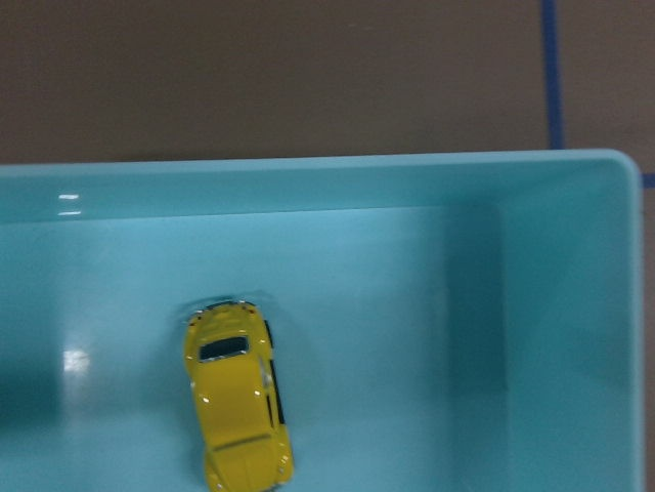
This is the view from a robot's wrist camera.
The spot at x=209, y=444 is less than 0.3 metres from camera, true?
yes

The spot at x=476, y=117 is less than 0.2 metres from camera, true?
no

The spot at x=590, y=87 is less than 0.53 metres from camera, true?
yes

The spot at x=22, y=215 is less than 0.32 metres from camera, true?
yes

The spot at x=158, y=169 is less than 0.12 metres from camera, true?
no

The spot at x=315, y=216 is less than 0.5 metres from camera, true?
yes

